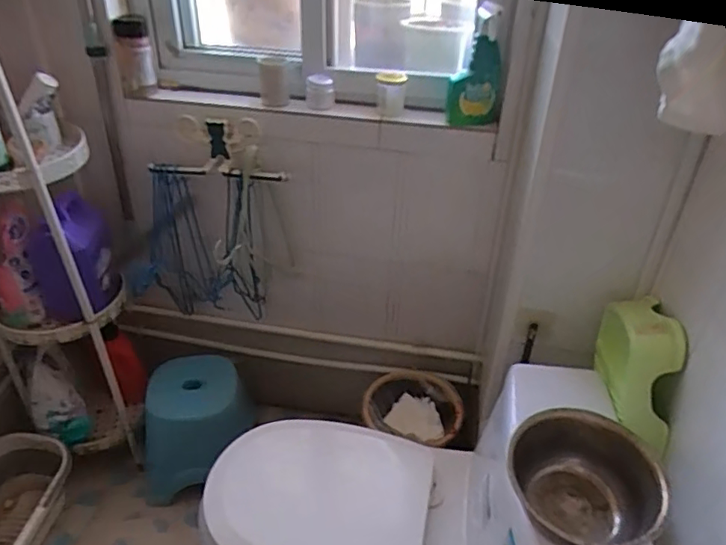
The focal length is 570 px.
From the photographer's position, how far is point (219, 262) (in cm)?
129.2

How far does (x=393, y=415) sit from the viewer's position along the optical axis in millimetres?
1471

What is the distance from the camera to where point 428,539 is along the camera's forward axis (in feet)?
3.462

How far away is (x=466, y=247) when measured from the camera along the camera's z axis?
1.361 meters

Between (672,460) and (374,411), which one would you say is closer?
(672,460)

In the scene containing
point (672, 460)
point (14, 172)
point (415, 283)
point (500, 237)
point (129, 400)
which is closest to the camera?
point (672, 460)

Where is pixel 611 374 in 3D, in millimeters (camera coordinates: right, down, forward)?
(444, 181, 1009)

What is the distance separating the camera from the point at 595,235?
1038mm

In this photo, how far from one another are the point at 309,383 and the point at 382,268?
19.27 inches

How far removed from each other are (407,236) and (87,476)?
3.522 feet

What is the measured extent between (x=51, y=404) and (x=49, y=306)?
0.281 m

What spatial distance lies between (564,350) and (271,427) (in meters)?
0.623

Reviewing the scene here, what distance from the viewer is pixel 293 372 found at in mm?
1720

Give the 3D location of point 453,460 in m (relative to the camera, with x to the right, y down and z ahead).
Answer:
(0.187, 0.389, 1.173)

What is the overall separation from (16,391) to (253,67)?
3.335ft

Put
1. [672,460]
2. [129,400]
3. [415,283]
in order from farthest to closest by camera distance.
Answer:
[129,400] → [415,283] → [672,460]

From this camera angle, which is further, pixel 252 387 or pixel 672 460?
pixel 252 387

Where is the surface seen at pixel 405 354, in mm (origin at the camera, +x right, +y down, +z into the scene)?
(117, 225, 1554)

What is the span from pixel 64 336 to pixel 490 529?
3.406 feet

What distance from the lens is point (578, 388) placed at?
1064 mm

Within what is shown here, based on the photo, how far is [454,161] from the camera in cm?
126.3

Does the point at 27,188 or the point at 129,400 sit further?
the point at 129,400

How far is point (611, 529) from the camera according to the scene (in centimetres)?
74.8
